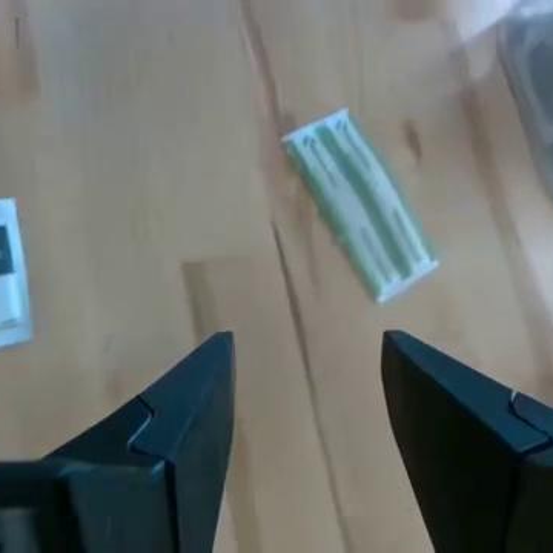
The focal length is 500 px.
Question: What move, in cm along the camera axes (x right, y down, z forward), would bring the gripper's fingertips exactly to the greenish strip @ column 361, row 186?
Answer: (3.2, -6.0, 12.7)

